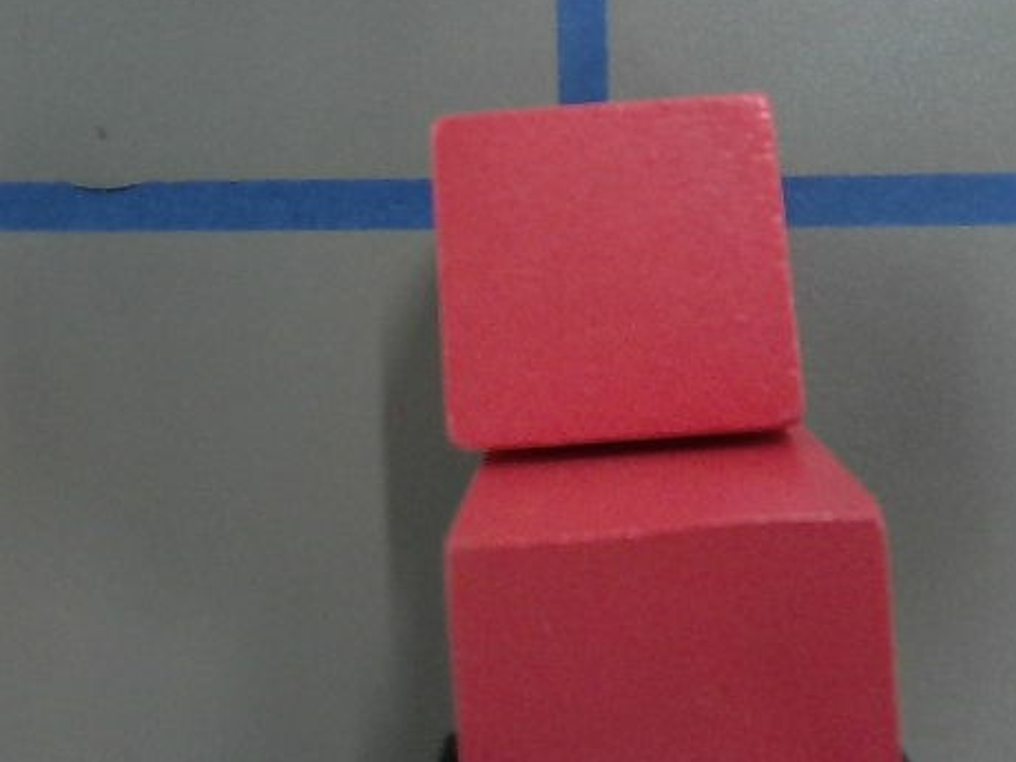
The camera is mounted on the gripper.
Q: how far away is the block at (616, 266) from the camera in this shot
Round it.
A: Around 0.15 m.
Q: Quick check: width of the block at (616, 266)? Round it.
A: That'd be about 0.05 m.
